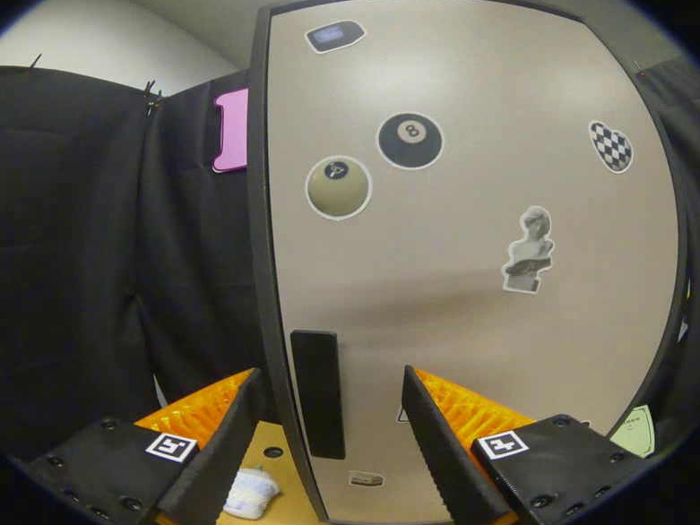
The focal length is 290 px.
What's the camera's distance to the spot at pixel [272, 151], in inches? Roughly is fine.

8 inches

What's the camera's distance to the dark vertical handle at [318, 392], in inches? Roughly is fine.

7 inches

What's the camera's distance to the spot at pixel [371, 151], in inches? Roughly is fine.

7 inches

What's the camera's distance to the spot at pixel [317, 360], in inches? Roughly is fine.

7 inches

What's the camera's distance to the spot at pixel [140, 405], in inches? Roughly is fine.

28 inches

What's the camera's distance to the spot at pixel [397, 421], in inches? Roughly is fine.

8 inches

